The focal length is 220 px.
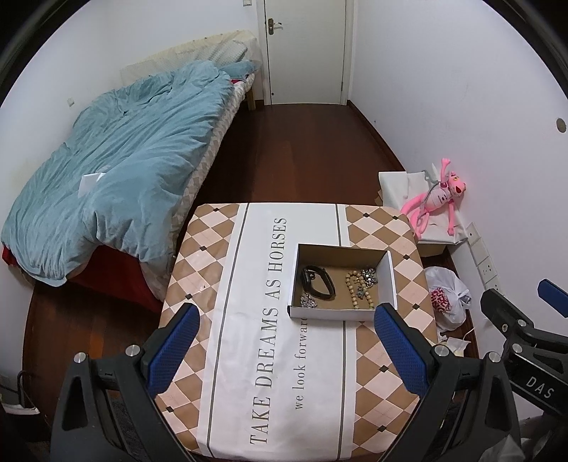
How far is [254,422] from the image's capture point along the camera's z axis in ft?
0.897

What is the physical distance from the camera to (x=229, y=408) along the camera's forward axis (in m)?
0.287

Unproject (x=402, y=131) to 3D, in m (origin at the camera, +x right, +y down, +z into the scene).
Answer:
(0.778, -0.725, 1.160)

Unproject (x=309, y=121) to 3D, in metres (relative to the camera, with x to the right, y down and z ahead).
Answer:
(0.226, -1.127, 1.818)

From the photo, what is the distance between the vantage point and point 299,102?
2.096m

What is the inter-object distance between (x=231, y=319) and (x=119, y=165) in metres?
0.485

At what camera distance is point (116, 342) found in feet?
2.372

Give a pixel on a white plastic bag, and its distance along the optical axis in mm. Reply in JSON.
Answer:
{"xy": [451, 297], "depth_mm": 625}

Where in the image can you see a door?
(305,50)

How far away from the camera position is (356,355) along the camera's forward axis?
34.0 centimetres

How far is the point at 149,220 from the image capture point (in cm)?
42.3

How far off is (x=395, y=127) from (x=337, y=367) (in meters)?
1.524

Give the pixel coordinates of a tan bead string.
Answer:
(359, 290)

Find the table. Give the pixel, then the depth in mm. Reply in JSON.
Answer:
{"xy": [248, 355], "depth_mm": 347}

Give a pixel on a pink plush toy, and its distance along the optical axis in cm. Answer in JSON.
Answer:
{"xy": [440, 195], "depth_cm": 77.5}

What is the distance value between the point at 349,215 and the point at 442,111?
858 millimetres

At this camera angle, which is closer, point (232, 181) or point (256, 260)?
point (256, 260)

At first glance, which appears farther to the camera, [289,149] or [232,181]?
[289,149]

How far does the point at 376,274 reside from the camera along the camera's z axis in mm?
426

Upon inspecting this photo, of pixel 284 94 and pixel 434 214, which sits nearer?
pixel 434 214

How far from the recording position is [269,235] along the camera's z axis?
1.639 feet

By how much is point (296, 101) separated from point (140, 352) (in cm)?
258.4

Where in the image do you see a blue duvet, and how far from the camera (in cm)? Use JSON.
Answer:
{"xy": [116, 160], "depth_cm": 60.5}
